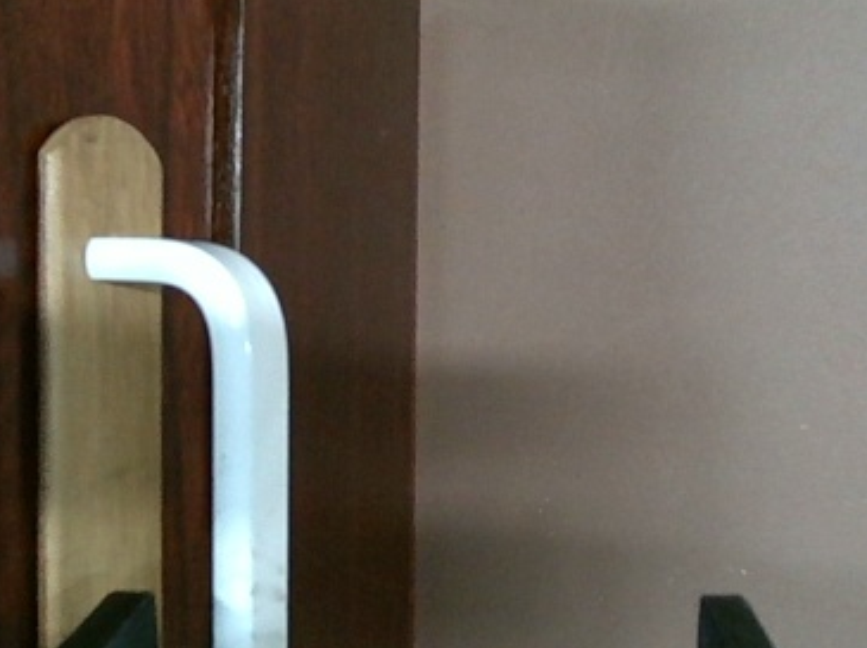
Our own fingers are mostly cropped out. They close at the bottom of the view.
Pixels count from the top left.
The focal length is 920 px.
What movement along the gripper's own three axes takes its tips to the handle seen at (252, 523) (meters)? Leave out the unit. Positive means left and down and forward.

+0.027, -0.027, -0.014

